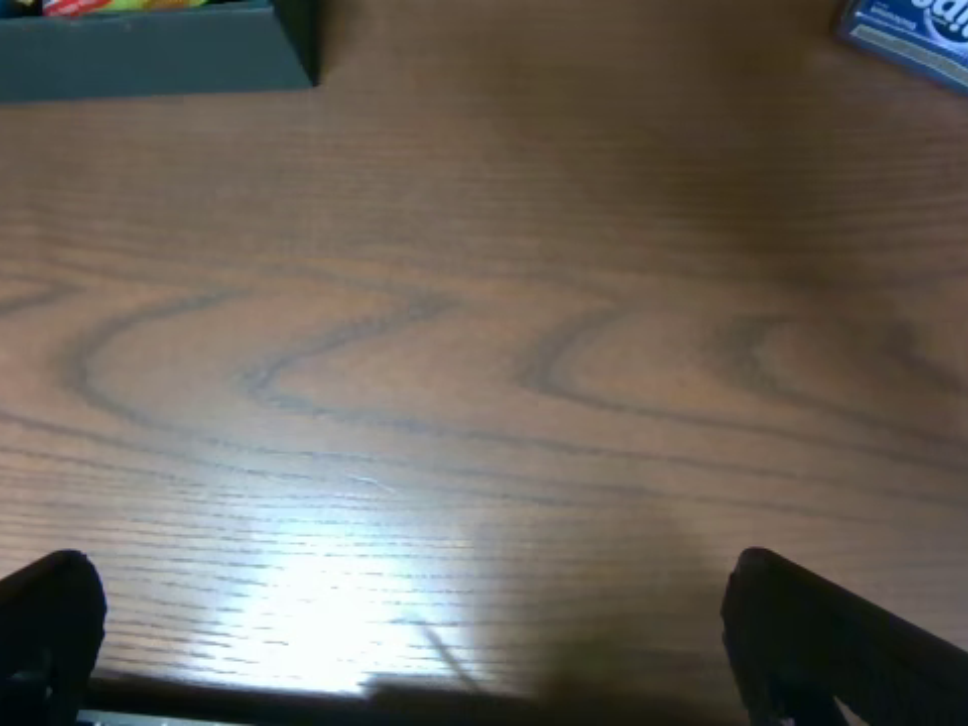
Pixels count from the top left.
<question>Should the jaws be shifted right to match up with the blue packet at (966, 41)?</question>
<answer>yes</answer>
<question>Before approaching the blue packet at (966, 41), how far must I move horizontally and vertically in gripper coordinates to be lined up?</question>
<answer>right: 0.244m, up: 0.080m</answer>
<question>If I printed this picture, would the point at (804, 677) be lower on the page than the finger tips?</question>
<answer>yes</answer>
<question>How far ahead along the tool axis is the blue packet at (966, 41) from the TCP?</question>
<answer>0.246m</answer>
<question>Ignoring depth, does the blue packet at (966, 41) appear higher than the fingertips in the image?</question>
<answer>yes</answer>
